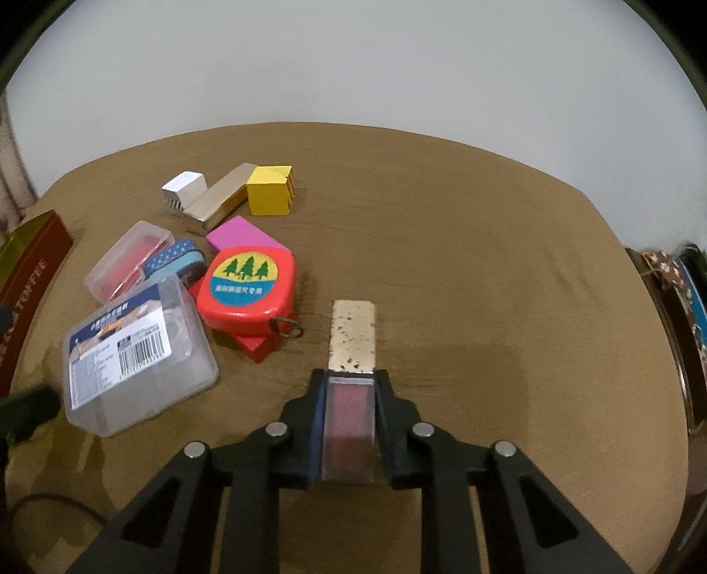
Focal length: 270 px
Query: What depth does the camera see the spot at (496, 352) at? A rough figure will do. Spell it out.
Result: fourteen centimetres
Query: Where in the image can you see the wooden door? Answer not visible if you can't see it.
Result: not visible
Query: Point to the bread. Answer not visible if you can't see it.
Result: not visible
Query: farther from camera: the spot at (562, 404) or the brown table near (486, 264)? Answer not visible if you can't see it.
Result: the brown table near (486, 264)
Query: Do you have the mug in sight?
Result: nope
